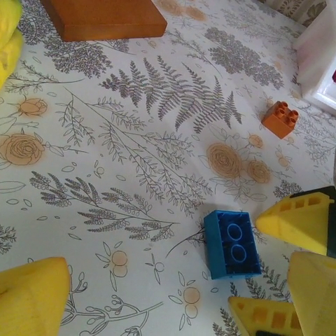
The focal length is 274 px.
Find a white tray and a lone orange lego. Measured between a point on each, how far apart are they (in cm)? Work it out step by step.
White tray: at (325, 63), depth ≈ 35.3 cm
Lone orange lego: at (280, 119), depth ≈ 30.8 cm
Gap across the image ≈ 11.2 cm
Depth gap = 35.3 - 30.8 = 4.5 cm
Straight-line distance = √(gap across the image² + depth gap²) = √(11.2² + 4.5²) = 12.1 cm
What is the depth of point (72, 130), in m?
0.22
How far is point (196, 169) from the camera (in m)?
0.25
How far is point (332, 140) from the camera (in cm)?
36.8
